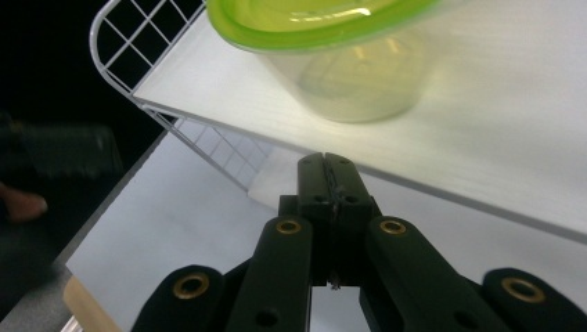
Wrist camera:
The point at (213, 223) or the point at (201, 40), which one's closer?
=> Should be the point at (201, 40).
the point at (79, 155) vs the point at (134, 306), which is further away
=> The point at (134, 306).
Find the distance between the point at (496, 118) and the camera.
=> 0.104 m.
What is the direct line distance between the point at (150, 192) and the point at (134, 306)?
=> Approximately 0.164 m.
